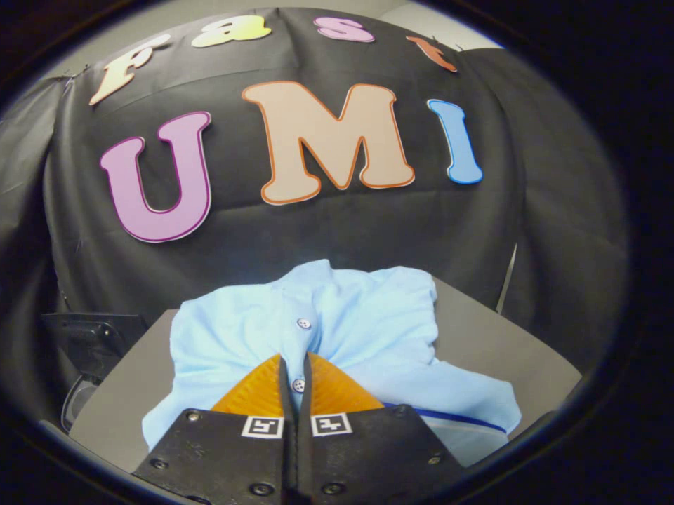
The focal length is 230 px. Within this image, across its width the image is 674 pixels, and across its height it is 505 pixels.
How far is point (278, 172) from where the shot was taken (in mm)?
367

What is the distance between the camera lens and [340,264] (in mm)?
453

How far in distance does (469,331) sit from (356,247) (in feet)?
1.015

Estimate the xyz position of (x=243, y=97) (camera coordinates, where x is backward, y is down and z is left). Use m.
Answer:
(-0.307, -0.339, 0.153)

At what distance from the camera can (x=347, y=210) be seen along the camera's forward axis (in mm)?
422

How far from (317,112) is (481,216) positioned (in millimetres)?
488

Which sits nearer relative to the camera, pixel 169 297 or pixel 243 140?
pixel 243 140

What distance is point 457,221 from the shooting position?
0.507 metres

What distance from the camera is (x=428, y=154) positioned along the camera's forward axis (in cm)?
44.5

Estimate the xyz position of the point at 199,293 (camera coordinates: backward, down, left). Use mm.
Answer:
(-407, 97, 280)

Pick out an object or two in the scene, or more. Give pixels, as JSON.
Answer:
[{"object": "grey table", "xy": [489, 337]}, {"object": "white button", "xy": [298, 384]}, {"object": "light blue button-up shirt", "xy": [363, 330]}]

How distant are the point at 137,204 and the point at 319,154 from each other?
37.2 cm

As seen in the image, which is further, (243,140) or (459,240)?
(459,240)

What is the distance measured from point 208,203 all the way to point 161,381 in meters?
0.348

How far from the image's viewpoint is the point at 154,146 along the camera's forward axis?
0.294m

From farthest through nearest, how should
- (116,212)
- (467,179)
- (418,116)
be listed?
(467,179), (418,116), (116,212)

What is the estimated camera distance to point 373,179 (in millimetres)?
416

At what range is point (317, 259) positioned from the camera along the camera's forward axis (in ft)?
1.442
